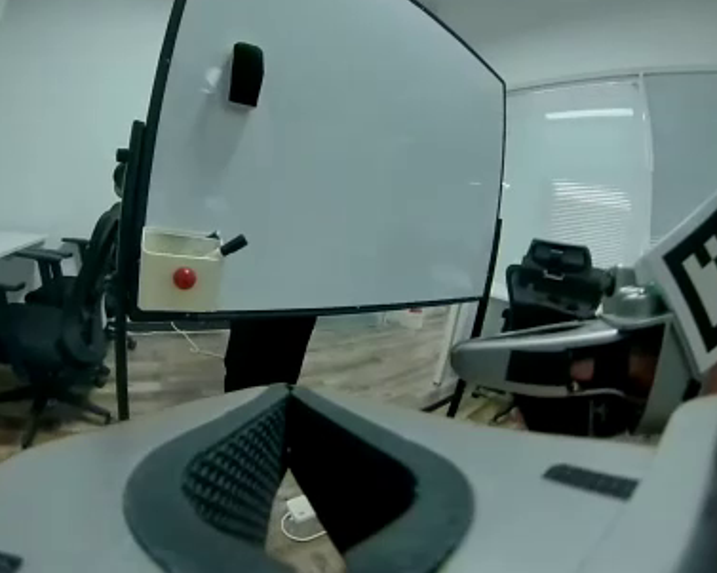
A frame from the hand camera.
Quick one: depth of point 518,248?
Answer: Depth: 2.357 meters.
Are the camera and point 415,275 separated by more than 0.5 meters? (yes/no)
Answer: Yes.
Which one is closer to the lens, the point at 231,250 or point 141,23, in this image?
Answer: the point at 231,250
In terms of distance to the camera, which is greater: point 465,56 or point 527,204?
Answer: It would be point 527,204.
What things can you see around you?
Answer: A whiteboard, an eraser-like black object, a cream holder with a red ball-shaped piece, office chairs, window blinds and a white cable.
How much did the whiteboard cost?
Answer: I can't tell from the photo.
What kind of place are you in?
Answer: I'm in an office-like room with a wood-look floor.
